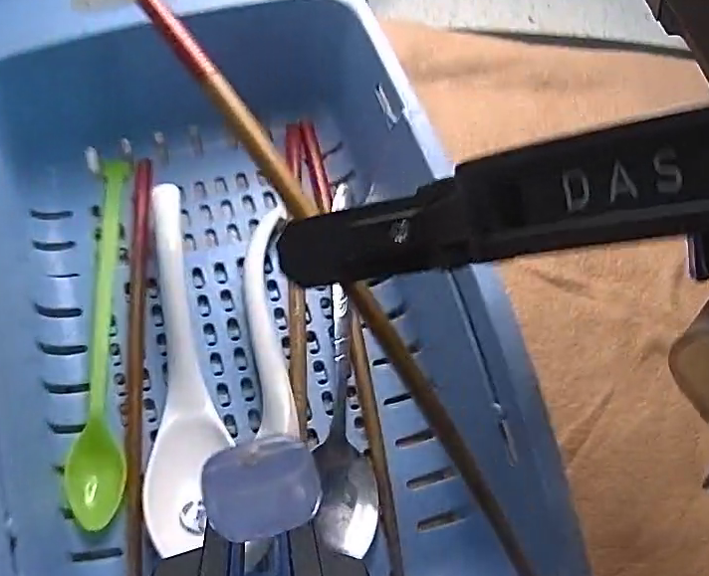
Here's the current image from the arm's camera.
1. Estimate the real-world distance between the surface at x=435, y=232 and the surface at x=667, y=342.
About 0.201 metres
2. Please report the distance between the lens and the surface at x=667, y=342.
About 0.270 metres
3. What is the true 3D distance from the surface at x=624, y=427 to the surface at x=229, y=258?
About 0.191 metres
4. Work out how far the surface at x=588, y=281 is from the surface at x=132, y=427.
About 0.211 metres
5. Which is the closer of the two, the surface at x=435, y=232 or the surface at x=624, y=427?
The surface at x=435, y=232
